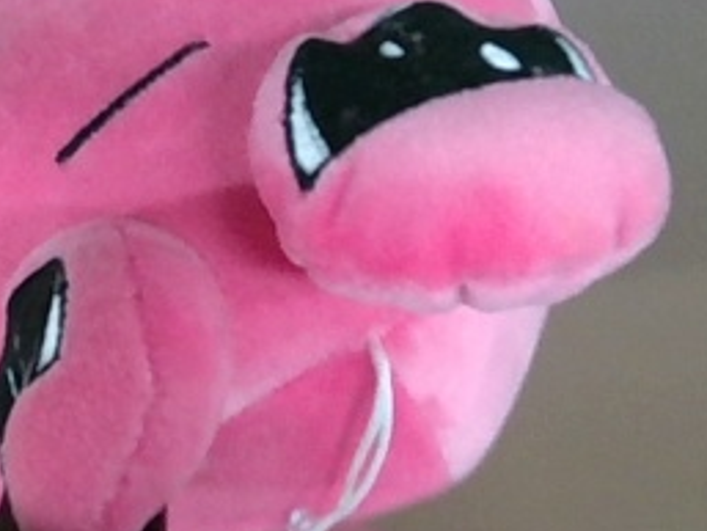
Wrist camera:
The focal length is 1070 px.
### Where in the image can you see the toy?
<182, 193>

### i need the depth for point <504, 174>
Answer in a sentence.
The distance between the lens and point <504, 174> is 15.7 centimeters.

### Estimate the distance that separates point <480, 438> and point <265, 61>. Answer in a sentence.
Going straight from point <480, 438> to point <265, 61> covers 7.8 centimeters.

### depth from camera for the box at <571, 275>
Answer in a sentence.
No box in view, so I can't say.

